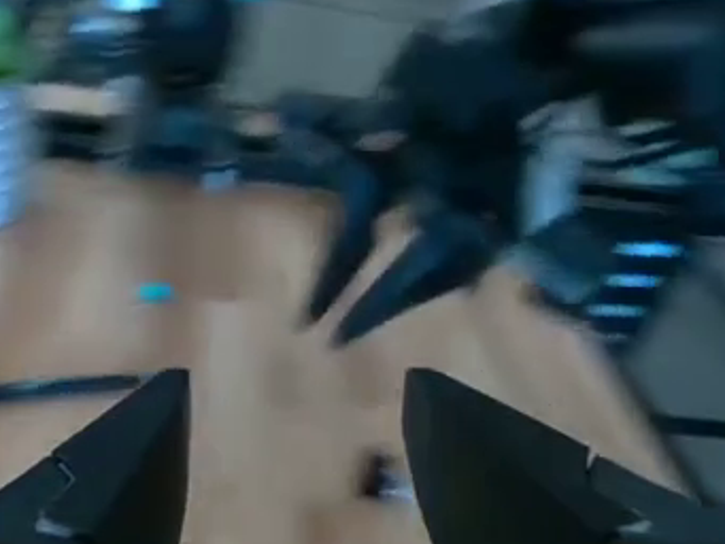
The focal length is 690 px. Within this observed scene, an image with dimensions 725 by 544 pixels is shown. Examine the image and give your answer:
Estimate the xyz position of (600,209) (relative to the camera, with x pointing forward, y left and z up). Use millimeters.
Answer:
(799, -253, 68)

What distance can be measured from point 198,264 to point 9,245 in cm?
15.6

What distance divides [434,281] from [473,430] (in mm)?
257

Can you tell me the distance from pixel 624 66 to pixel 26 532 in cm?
30.3

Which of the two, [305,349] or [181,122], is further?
[181,122]

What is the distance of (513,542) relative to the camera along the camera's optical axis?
7.8 cm

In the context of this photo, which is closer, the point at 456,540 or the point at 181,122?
the point at 456,540

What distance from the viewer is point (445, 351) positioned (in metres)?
0.553

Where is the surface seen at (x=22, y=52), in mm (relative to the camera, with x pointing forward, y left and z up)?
(495, 260, 170)

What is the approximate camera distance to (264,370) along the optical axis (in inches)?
19.09

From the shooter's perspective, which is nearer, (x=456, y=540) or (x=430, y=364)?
(x=456, y=540)

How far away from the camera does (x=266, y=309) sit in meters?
0.541

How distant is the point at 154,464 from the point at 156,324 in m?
0.439

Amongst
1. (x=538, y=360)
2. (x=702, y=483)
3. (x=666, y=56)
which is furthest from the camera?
(x=538, y=360)

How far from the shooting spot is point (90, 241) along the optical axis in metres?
0.558

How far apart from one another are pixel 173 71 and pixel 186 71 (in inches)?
0.48

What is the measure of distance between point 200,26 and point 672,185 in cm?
58.3

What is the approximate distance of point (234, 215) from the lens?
2.121 ft

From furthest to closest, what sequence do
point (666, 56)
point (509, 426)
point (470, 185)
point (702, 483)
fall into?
point (702, 483) → point (470, 185) → point (666, 56) → point (509, 426)

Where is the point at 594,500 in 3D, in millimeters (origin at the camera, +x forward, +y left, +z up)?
(70, -22, -22)

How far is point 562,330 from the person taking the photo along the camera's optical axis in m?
0.617

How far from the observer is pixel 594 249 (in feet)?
1.102

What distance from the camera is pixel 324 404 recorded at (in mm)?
472
